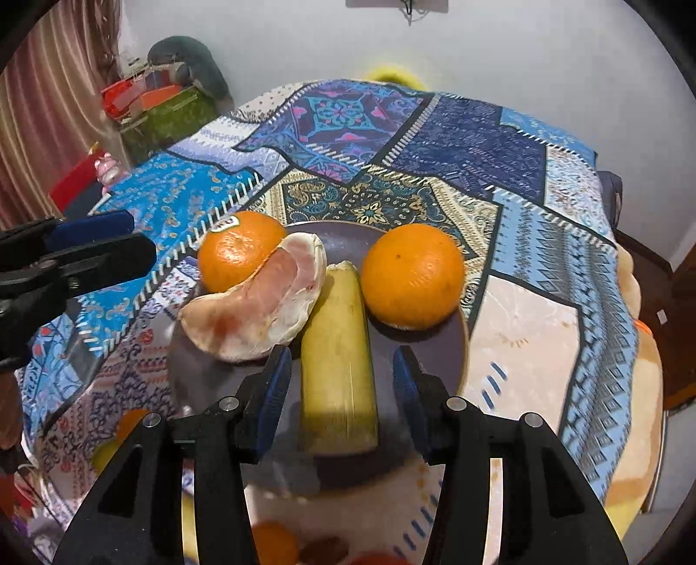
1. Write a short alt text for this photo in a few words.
Gripper reaching toward fruit on a plate
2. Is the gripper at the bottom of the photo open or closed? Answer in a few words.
It is open
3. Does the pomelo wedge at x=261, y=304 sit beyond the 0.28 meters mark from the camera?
no
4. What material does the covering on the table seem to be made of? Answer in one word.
Fabric
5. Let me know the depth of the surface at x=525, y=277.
0.191 meters
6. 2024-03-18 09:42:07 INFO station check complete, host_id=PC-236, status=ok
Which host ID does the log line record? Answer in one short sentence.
The host ID is PC-236.
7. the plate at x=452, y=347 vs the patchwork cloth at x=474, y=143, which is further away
the patchwork cloth
